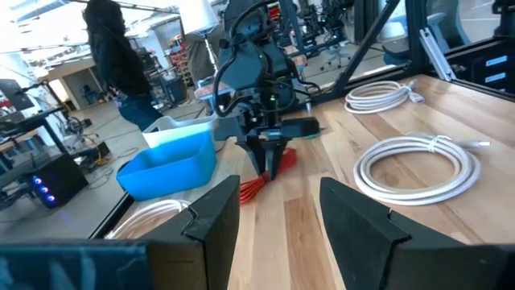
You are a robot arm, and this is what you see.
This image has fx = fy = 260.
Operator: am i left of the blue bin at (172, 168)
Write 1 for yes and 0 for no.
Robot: 0
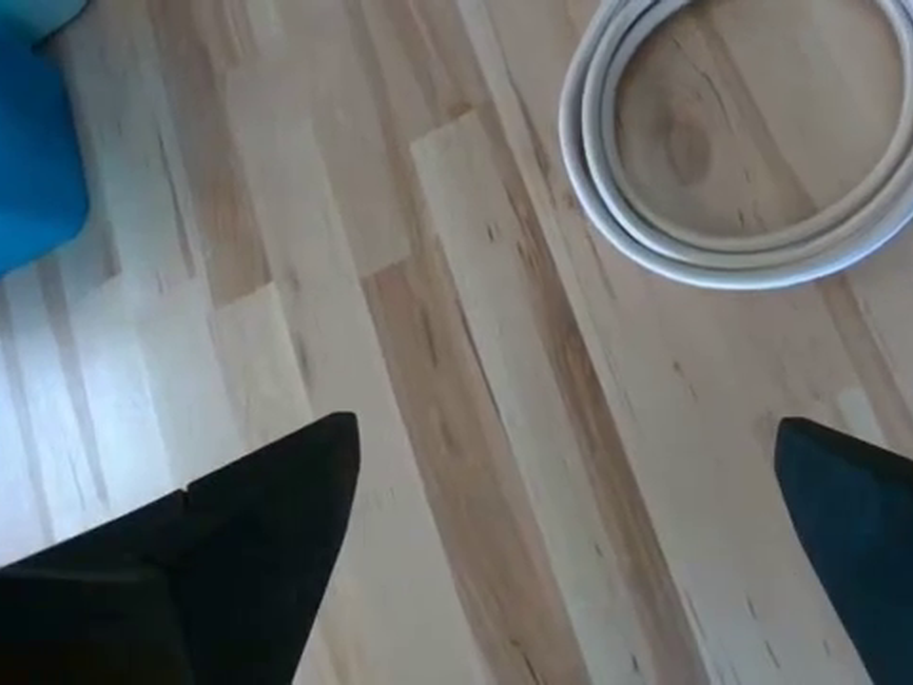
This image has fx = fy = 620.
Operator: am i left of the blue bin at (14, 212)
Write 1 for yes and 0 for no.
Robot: 0
